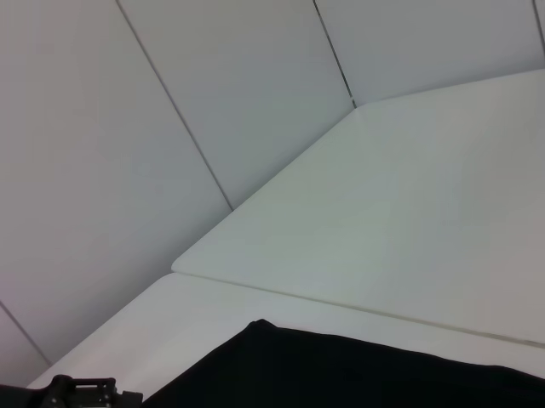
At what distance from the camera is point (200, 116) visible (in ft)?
3.079

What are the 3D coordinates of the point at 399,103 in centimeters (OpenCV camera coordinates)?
(24.8, -20.9, 105.3)

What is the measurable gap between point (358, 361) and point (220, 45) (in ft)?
2.213

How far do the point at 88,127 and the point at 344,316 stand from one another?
0.527 meters

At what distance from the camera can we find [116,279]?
87.6cm

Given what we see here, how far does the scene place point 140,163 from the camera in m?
0.881

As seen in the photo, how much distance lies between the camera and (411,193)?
698 millimetres

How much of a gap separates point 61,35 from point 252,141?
1.248 feet

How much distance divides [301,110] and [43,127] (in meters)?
0.506

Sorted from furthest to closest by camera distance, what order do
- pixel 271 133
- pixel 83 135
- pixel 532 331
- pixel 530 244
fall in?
pixel 271 133 > pixel 83 135 > pixel 530 244 > pixel 532 331

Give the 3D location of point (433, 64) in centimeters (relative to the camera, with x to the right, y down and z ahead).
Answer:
(29.7, -27.0, 98.9)

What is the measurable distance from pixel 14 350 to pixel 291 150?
0.614 metres

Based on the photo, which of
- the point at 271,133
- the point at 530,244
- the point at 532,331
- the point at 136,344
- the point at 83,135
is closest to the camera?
the point at 532,331

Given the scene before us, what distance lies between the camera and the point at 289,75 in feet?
3.438

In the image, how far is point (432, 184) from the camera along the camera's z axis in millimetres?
695

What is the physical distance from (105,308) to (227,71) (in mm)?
475

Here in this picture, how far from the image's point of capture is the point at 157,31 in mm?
875

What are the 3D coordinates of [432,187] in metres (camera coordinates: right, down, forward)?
(0.205, -0.024, 0.688)

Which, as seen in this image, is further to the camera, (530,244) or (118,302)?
(118,302)

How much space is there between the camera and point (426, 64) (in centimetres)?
99.9

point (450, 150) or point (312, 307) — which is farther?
point (450, 150)

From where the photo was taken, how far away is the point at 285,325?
566mm

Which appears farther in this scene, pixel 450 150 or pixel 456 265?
pixel 450 150
